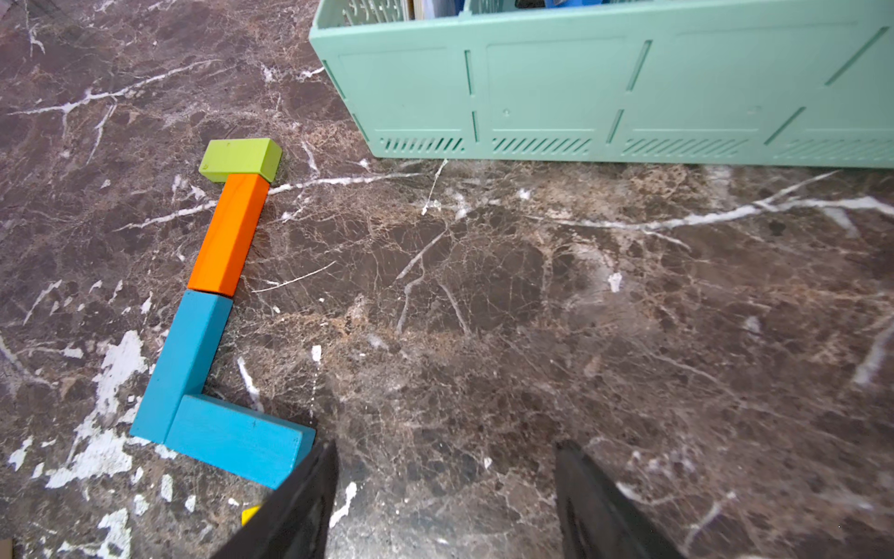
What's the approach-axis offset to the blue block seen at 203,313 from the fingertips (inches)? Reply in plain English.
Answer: The forward distance from the fingertips along the gripper's axis to the blue block seen at 203,313 is 4.6in.
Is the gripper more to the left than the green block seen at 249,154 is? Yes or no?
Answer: No
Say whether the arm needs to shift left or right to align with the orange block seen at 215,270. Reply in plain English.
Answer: To reach the orange block seen at 215,270, the hand has to go left.
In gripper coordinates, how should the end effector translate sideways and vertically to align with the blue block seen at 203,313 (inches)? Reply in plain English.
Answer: Aligning the claw with the blue block seen at 203,313 in the tool frame takes 6.5in to the left and 1.0in down.
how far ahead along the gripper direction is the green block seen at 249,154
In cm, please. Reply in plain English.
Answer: Only counting the approach direction, the green block seen at 249,154 is forward of the fingertip plane by 20.1cm.
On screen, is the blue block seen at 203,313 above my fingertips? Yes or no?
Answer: Yes.
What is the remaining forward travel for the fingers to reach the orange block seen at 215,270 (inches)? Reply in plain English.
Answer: Projected onto the approach axis, the distance from the fingertips to the orange block seen at 215,270 comes to 5.4in.
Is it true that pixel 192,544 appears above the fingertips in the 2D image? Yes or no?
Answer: No.
